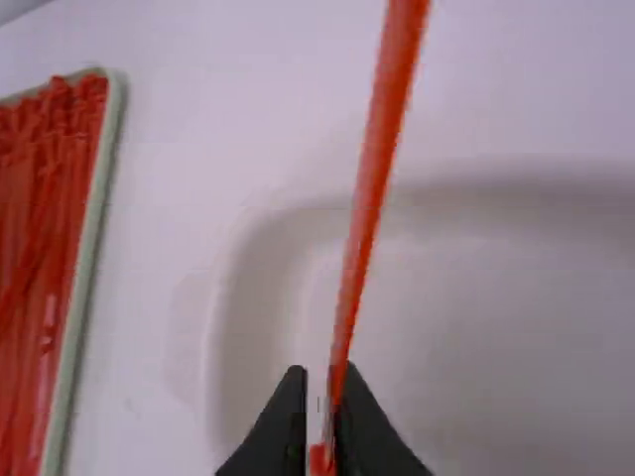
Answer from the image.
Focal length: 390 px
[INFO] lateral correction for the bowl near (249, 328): left
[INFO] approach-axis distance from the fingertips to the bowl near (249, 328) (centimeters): 8
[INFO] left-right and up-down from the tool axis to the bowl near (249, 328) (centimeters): left by 3, down by 5
